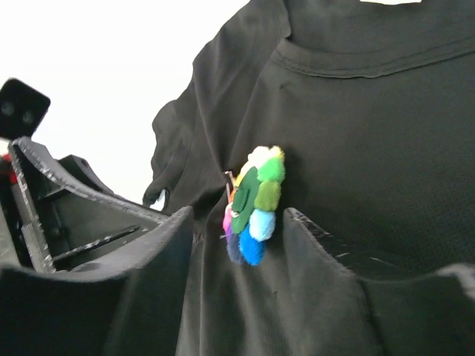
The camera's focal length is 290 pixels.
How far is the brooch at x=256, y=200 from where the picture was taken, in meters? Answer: 0.156
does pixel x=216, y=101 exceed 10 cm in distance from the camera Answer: yes
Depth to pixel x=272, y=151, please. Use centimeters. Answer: 16.8
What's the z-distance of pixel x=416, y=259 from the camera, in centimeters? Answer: 10.5
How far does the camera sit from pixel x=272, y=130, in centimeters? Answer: 19.0
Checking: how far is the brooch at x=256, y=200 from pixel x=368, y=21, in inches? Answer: 4.3
